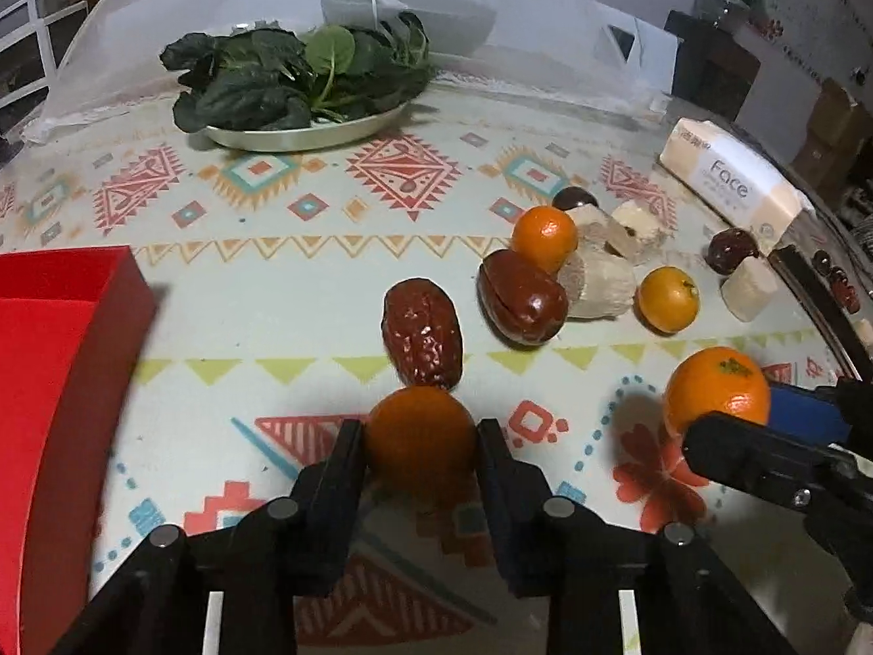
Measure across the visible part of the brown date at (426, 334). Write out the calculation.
Actual span: about 2.7 cm
Opposite edges: (384, 344), (458, 327)
Apparent span = sqrt((458 - 384)^2 + (344 - 327)^2) = 76 px
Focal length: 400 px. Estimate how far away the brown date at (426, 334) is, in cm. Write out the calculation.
Distance = focal length * actual span / apparent span = 400 * 2.7 / 76 = 14.2 cm
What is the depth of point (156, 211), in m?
0.194
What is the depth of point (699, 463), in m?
0.086
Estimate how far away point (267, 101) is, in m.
0.207
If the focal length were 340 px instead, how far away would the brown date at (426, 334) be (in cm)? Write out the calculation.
Distance = focal length * actual span / apparent span = 340 * 2.7 / 76 = 12.1 cm
